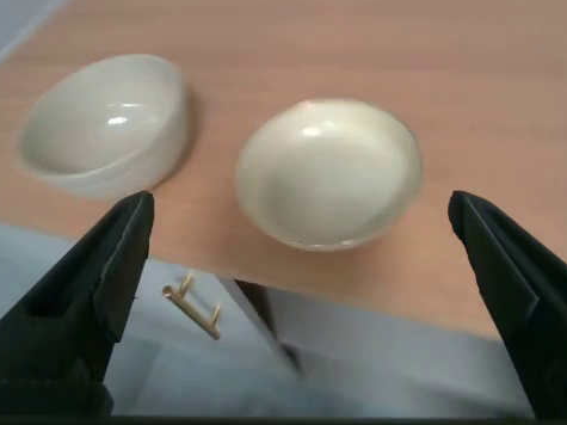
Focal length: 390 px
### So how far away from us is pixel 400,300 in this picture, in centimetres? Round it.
26

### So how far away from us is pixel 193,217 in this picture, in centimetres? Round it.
33

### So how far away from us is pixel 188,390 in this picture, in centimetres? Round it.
101

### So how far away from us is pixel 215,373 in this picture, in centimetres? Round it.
103

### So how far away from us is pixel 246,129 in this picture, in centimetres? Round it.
38

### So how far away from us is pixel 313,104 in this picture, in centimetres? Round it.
34

